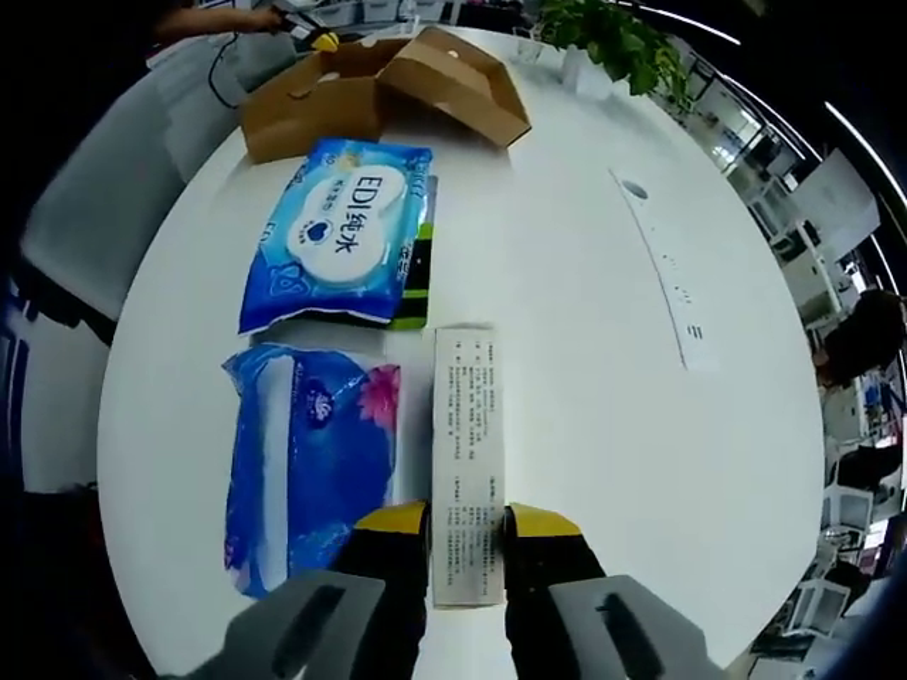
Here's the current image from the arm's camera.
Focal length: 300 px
60 millimetres of clearance, enough for the box at 468,452?
[A] Yes
[B] No
Answer: [A]
Which of the blue soft pack at 335,247 and the box at 468,452 is at the greater distance from the camera?
[A] the box
[B] the blue soft pack
Answer: [B]
